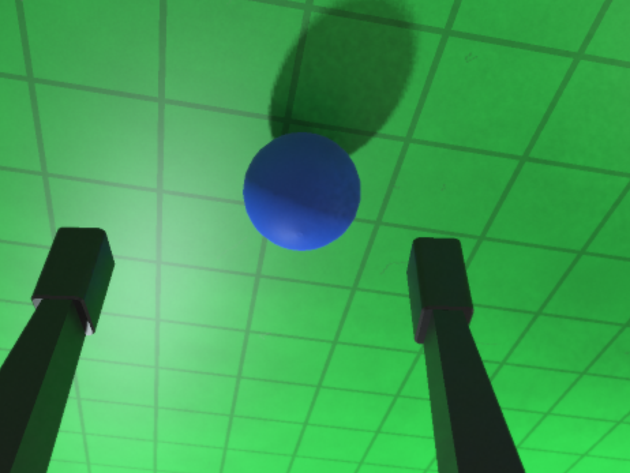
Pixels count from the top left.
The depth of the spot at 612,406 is 36.1 centimetres.
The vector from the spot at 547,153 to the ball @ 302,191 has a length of 9.3 centimetres.
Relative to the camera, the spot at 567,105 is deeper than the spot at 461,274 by 7.4 centimetres.
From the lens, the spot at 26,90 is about 21.8 centimetres away.
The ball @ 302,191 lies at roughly 20.1 centimetres from the camera.
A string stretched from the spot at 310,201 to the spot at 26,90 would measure 10.4 centimetres.
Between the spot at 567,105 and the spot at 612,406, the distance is 21.3 centimetres.
